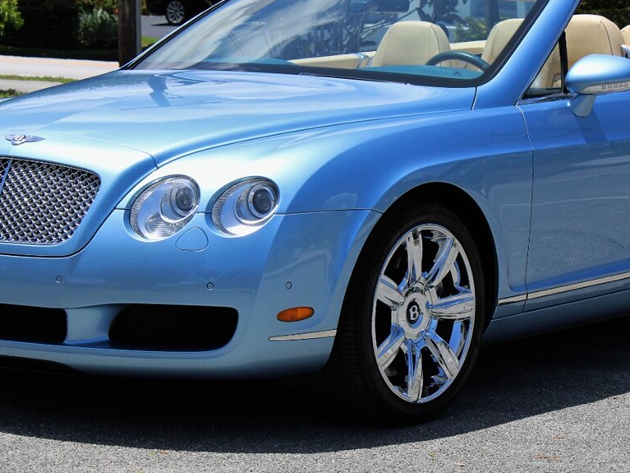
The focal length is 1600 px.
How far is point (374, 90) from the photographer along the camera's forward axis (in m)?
5.57

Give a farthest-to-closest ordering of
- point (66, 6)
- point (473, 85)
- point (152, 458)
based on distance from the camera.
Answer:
point (66, 6)
point (473, 85)
point (152, 458)

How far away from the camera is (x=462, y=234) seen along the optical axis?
5295 mm

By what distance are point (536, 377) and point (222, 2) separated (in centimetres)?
224

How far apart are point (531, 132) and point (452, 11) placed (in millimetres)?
862

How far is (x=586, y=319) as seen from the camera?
6058 millimetres

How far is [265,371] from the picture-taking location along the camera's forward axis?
4.91 m

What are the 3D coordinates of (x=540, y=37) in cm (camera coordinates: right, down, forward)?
(84, -74, 586)

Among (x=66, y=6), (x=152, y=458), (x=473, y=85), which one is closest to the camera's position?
(x=152, y=458)

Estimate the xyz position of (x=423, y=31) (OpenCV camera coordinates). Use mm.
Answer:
(417, -786, 6110)

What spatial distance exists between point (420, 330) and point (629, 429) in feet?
2.52

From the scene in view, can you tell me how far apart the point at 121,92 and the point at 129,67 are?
3.02ft

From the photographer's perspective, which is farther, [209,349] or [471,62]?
[471,62]

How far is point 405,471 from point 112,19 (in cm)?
2765

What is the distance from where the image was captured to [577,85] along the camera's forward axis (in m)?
5.71

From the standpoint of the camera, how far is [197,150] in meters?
4.87

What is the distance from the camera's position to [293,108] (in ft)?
17.3

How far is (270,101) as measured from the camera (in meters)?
5.38

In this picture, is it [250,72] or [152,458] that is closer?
[152,458]

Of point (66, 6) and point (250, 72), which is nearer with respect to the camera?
point (250, 72)

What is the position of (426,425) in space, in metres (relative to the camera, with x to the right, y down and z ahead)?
(0.37, 0.62, 5.25)

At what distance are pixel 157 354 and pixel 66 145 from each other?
721mm

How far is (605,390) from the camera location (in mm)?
5818
